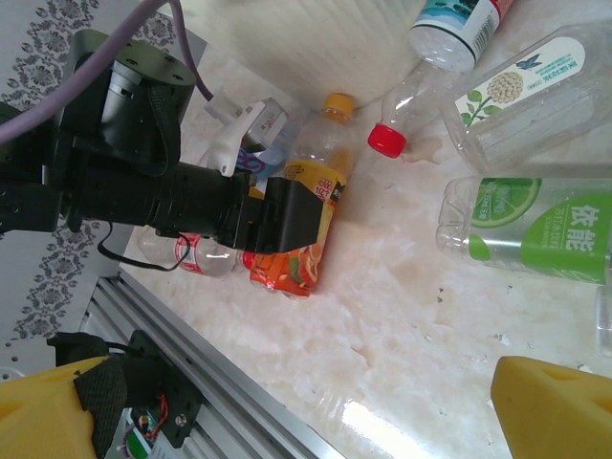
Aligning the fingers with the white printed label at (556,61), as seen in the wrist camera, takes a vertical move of 6.8 cm up.
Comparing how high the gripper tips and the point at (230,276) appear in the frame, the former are lower.
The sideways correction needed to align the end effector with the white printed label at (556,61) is 15.7 cm right.
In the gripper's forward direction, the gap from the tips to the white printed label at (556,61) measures 18.8 cm.
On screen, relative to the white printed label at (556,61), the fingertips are lower.
